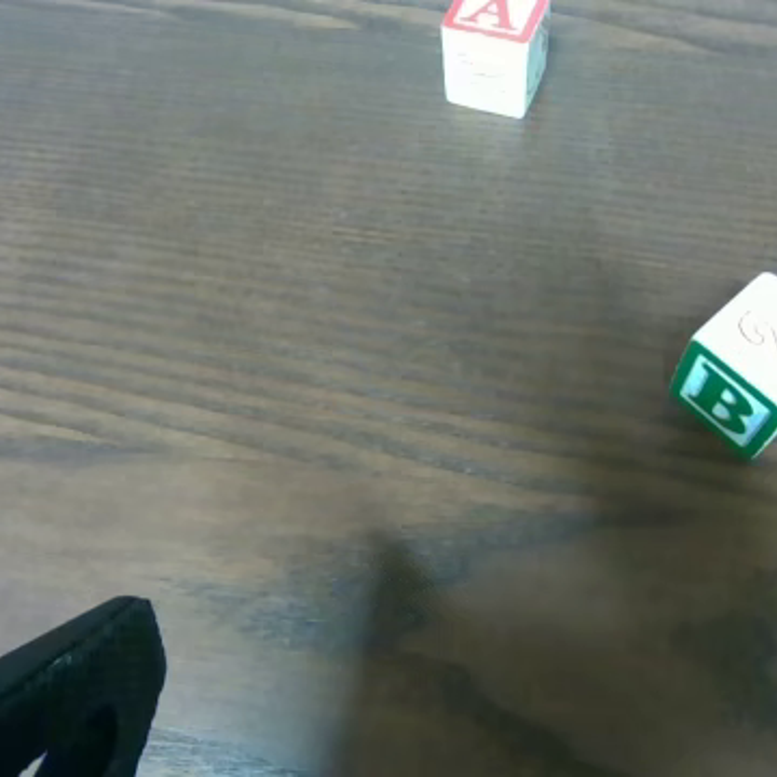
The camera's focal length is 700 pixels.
sideways and up-down TCP shift to the block at x=765, y=355 = right 71mm / up 5mm
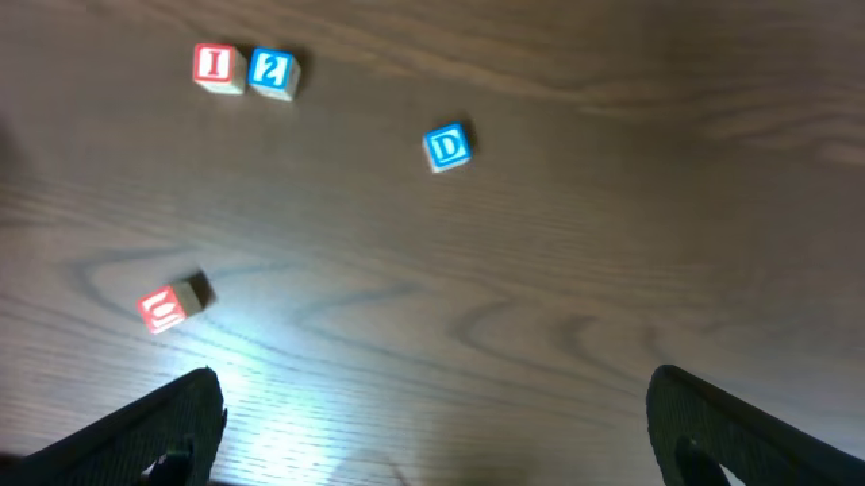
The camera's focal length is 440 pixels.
sideways and up-down TCP shift to the block at x=218, y=61 = left 167mm / up 58mm
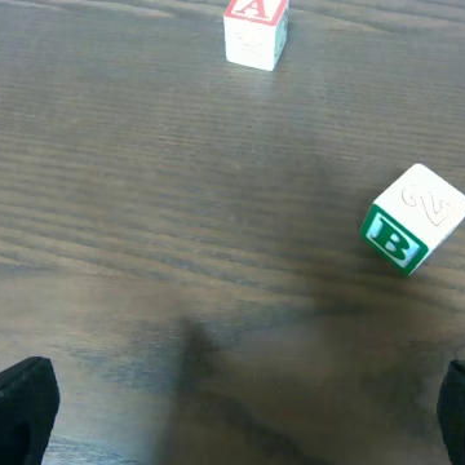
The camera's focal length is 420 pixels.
sideways and up-down TCP shift to the block at x=417, y=212 = right 72mm / up 4mm
